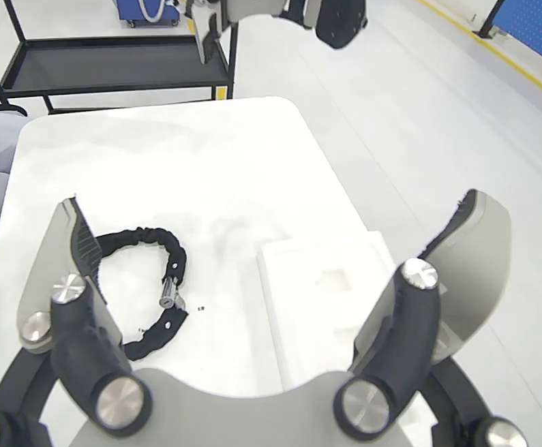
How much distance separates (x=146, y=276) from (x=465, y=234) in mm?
476

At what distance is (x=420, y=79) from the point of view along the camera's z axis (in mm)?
2157

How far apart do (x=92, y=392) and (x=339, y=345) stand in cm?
43.2

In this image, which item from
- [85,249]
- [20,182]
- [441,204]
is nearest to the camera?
[85,249]

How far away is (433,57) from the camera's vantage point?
2.37 m

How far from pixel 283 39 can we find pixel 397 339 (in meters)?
2.53

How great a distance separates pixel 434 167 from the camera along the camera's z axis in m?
1.67

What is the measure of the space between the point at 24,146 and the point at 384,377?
730 mm

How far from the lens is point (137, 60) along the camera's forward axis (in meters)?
1.14

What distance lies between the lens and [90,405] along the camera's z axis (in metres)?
0.07

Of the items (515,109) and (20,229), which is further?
(515,109)

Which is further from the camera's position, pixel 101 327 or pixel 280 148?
pixel 280 148

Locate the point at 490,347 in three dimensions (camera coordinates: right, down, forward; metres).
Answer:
(0.756, 0.429, 1.192)

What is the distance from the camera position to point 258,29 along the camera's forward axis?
2.24 metres

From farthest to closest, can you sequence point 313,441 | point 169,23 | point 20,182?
point 169,23, point 20,182, point 313,441

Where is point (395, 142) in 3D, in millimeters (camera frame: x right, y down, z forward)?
(657, -436, 1739)

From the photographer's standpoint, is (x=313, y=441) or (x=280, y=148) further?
(x=280, y=148)

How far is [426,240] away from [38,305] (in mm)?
1502

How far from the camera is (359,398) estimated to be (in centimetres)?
6.3

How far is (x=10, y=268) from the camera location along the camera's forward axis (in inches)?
17.94

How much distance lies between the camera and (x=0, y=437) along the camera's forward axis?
0.208ft

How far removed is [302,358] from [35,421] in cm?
39.5

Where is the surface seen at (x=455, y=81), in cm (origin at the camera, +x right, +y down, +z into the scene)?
(128.9, -99.5, 220.5)
